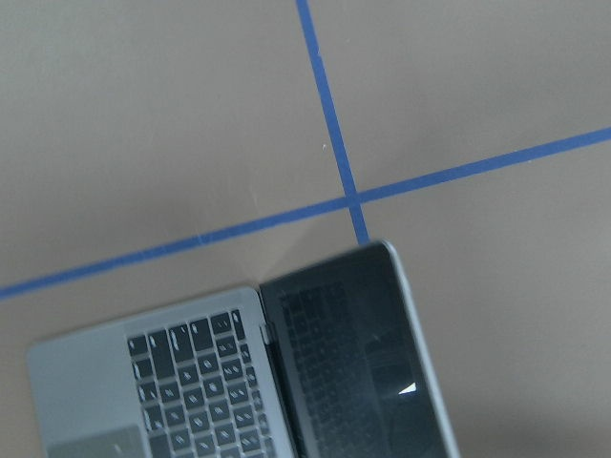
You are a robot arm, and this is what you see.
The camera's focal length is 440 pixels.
Depth order question: does the spot at 596,382 come after the spot at 200,25 going away from the camera?
A. Yes
B. No
B.
Depth of the spot at 408,151 from the viewer?
A. 0.378 meters
B. 0.577 meters
A.
What distance is there between the spot at 551,383 and the spot at 200,25?
A. 0.430 meters
B. 0.755 meters
A.
What distance is the spot at 279,53 from the camera at?
A. 0.198 meters
B. 0.399 meters
B.
distance camera the spot at 205,406
A. 0.057 meters
B. 0.107 meters
C. 0.198 meters
D. 0.367 meters
D.
depth from camera for the spot at 567,218
A. 0.180 meters
B. 0.711 meters
C. 0.358 meters
C.
the spot at 551,383 further than 0.2 meters from cam
A. No
B. Yes
B.
